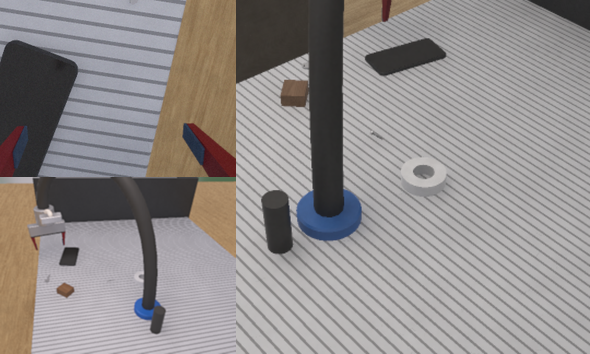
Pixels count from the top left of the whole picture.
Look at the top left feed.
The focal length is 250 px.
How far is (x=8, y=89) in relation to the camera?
0.224 meters

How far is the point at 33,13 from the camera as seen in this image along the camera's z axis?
209mm

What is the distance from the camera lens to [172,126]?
1.275m

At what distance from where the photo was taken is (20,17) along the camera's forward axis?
0.688ft

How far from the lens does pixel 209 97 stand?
4.047 ft

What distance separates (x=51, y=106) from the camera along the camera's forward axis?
0.233 metres

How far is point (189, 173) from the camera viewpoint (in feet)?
4.508
